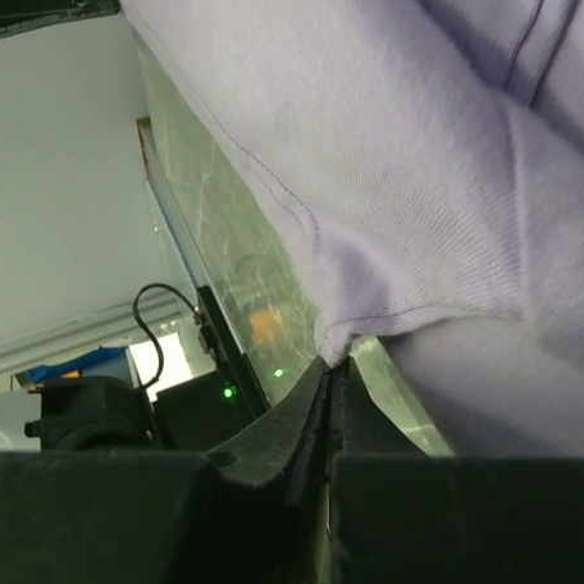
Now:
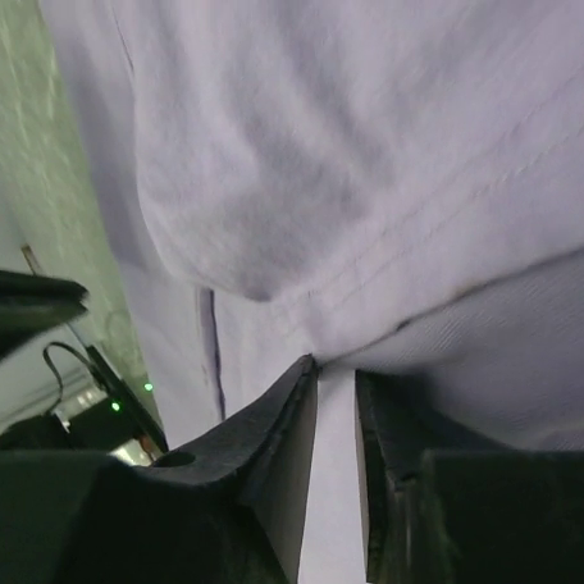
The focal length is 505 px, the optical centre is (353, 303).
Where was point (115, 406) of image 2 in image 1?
[228, 392]
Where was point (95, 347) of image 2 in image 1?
[211, 290]
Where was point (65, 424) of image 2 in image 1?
[152, 400]
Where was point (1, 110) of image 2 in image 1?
out of view
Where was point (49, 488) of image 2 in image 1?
on the gripper
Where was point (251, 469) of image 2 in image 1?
on the gripper
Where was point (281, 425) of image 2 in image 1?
on the gripper
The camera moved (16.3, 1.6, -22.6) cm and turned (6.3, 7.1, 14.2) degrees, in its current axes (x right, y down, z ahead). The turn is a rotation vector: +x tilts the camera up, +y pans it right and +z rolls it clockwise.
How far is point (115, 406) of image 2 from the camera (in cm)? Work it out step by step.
Match in image 1: (228, 392)
Lens distortion: small
Without the rotation = (228, 392) rotated by (-6.3, -7.1, -14.2) degrees = (190, 493)
Disparity in y = 493 - 406 = 87 px
Pixels from centre = 493 - 303 = 190 px
Depth = (focal length · move down - pixels from centre · move ahead) / disparity = (505 · 1.6 - 190 · (-22.6)) / 87 = (808 - (-4294)) / 87 = 5102 / 87 = 58.6 cm
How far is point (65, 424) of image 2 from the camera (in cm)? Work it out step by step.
Match in image 1: (152, 400)
Lens distortion: small
Without the rotation = (152, 400) rotated by (-6.3, -7.1, -14.2) degrees = (108, 526)
Disparity in y = 526 - 424 = 102 px
Pixels from centre = 526 - 303 = 223 px
Depth = (focal length · move down - pixels from centre · move ahead) / disparity = (505 · 1.6 - 223 · (-22.6)) / 102 = (808 - (-5039.8)) / 102 = 5847.8 / 102 = 57.3 cm
